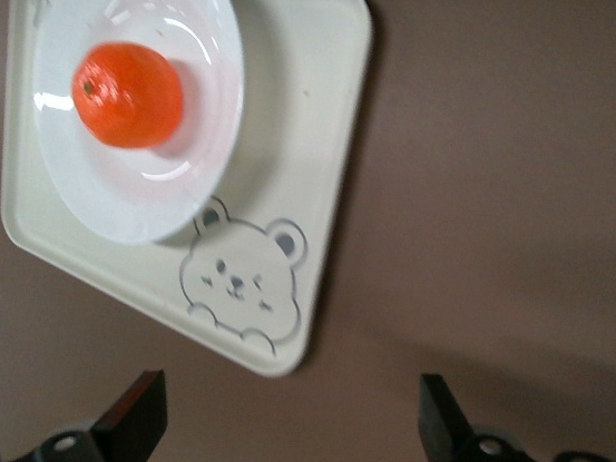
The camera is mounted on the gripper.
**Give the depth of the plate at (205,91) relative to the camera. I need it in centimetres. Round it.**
33

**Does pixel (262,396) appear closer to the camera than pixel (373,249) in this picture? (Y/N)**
N

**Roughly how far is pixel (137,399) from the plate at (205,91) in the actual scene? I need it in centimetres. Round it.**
26

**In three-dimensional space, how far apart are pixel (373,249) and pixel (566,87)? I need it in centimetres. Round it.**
14

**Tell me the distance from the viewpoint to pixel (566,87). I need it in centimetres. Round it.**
22

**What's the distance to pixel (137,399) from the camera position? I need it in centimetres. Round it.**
13

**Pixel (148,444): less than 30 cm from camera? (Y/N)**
Y

